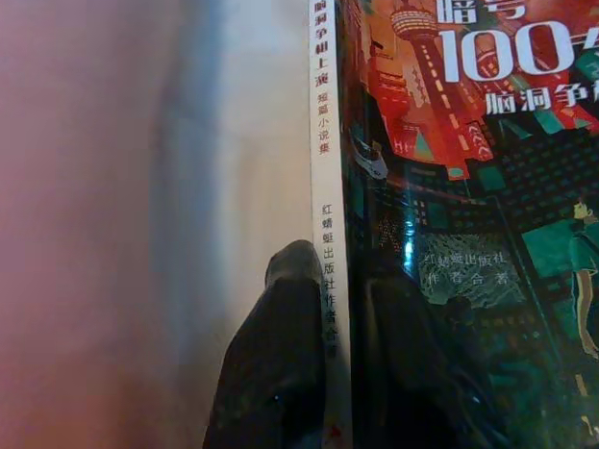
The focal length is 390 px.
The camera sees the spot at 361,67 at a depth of 0.13 m.
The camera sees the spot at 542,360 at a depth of 0.10 m.
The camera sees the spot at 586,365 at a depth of 0.09 m.
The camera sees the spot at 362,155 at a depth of 0.12 m.
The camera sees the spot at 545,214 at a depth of 0.11 m.
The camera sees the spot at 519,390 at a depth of 0.10 m.
